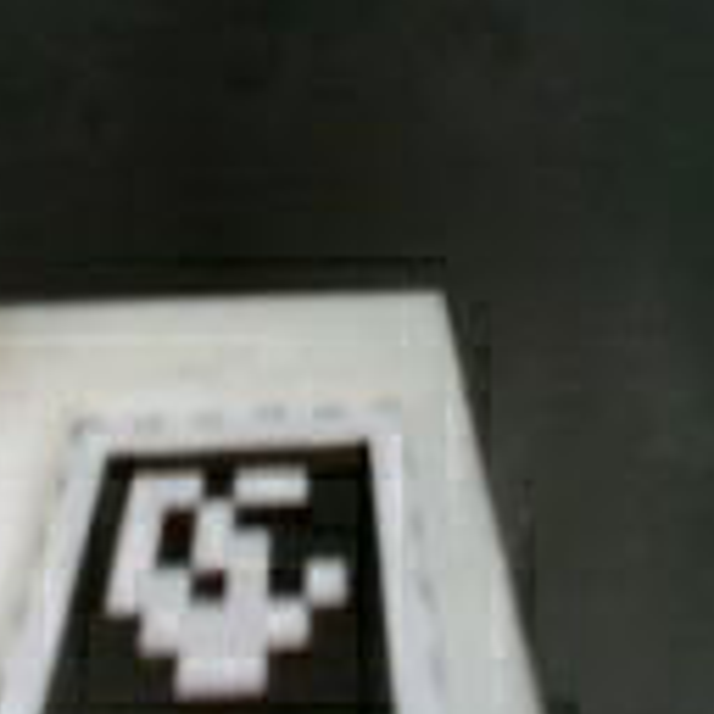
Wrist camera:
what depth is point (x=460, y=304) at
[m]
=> 0.133 m
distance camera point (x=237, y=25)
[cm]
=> 12.2 cm
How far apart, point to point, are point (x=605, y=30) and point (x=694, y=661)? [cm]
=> 6.2 cm
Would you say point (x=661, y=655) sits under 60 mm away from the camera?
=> no
